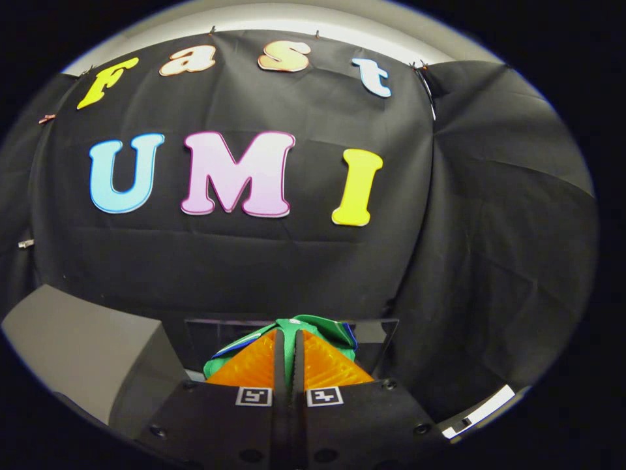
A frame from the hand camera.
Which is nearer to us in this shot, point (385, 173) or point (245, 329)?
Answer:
Going with point (245, 329).
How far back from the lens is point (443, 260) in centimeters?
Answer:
Estimated at 75.1 cm.
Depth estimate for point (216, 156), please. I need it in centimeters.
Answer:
Roughly 60.3 cm.
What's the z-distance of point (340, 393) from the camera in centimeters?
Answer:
5.8 cm or so.
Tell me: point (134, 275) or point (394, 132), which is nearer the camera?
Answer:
Point (134, 275) is closer to the camera.
